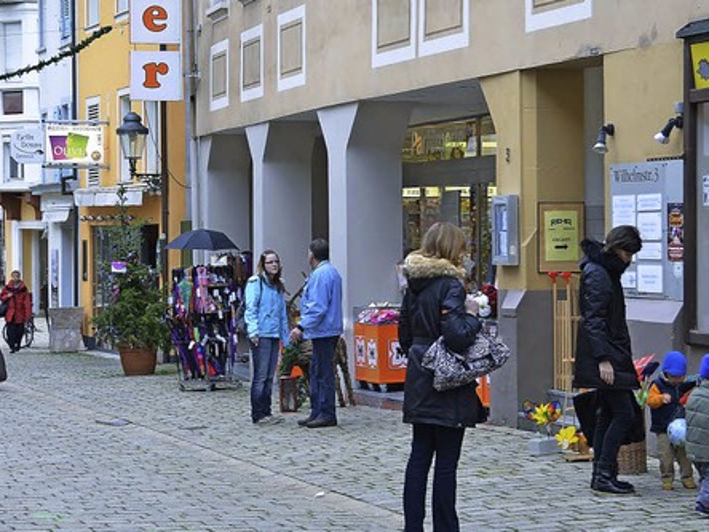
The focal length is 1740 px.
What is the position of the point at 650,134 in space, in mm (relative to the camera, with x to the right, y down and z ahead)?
(2372, -1049, 13986)

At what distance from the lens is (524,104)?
1606cm

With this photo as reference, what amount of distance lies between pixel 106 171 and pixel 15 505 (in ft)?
75.9

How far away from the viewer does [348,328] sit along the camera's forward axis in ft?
68.4

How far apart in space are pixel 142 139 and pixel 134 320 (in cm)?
449

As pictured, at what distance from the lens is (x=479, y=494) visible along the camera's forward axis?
11992 mm

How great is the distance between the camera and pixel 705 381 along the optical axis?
35.9 feet

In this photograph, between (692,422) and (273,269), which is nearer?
(692,422)

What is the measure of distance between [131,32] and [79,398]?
7.76 meters

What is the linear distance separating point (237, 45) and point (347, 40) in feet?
16.6

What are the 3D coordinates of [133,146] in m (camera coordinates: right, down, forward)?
(-3.59, -1.94, 28.19)

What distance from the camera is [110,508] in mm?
11491

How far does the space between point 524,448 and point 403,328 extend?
5221mm

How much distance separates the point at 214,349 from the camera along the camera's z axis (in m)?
21.8

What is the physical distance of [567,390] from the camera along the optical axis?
1580cm

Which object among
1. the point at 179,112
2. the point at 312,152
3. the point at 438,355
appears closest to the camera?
the point at 438,355

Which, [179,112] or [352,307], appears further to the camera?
[179,112]

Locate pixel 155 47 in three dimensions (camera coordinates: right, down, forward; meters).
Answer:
(-3.44, -3.79, 30.09)

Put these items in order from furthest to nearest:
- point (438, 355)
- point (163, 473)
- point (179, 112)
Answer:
point (179, 112), point (163, 473), point (438, 355)

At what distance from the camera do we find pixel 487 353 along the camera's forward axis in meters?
9.25

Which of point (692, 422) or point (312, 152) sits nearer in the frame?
point (692, 422)

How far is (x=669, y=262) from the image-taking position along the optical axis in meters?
13.8

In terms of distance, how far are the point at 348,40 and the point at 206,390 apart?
4.73 metres
